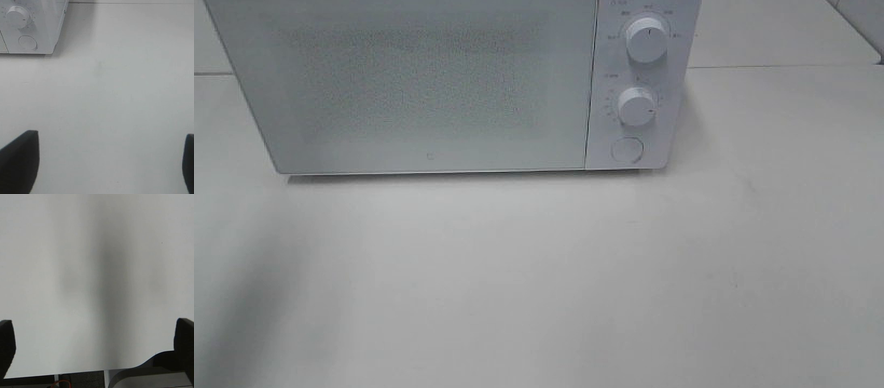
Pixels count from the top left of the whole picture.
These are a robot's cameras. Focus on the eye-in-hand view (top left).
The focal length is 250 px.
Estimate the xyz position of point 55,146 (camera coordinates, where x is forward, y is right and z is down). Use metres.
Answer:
(0.400, -0.065, 0.077)

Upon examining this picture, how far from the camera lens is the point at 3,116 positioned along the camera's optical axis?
447mm

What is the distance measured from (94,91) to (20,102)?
137mm

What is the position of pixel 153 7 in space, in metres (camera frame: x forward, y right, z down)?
(0.663, 0.154, -0.247)

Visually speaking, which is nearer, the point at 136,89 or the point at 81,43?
the point at 136,89

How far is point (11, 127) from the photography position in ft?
1.41

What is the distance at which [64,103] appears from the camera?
458 mm

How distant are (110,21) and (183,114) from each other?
1.068ft

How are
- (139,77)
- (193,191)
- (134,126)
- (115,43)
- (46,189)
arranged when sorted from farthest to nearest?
(115,43) > (139,77) > (134,126) > (46,189) > (193,191)

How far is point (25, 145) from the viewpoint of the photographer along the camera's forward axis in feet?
0.34

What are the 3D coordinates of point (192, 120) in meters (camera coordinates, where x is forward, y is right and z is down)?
(0.416, 0.163, 0.039)

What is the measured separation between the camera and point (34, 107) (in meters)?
0.46

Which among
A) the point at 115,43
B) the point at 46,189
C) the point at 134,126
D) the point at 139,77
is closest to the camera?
the point at 46,189

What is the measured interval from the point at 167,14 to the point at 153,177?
0.45 metres

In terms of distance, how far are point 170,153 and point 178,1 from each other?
0.48m

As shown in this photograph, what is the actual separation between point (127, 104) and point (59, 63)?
0.18m

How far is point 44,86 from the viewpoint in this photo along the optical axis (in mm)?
489

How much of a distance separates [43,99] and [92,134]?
0.404 ft

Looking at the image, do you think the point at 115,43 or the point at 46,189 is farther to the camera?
the point at 115,43

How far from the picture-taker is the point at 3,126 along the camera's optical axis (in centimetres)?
43.3

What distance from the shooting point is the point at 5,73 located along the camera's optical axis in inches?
20.40

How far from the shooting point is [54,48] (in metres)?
0.56
